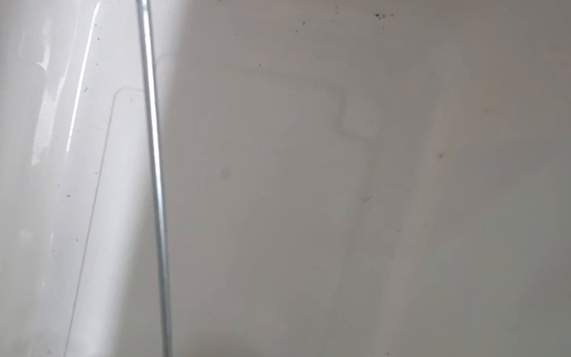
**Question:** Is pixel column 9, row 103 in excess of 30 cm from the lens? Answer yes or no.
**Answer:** no

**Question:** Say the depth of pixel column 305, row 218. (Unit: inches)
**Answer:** Along the camera's viewing axis, pixel column 305, row 218 is 8.2 in out.

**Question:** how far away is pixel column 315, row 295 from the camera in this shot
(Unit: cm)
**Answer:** Pixel column 315, row 295 sits 20.8 cm from the camera.

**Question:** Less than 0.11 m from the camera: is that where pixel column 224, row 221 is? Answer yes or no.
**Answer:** no

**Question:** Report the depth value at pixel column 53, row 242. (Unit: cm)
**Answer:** In camera coordinates, pixel column 53, row 242 has a depth of 20.7 cm.

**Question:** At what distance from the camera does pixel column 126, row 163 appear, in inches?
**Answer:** The distance from the camera to pixel column 126, row 163 is 8.2 in.

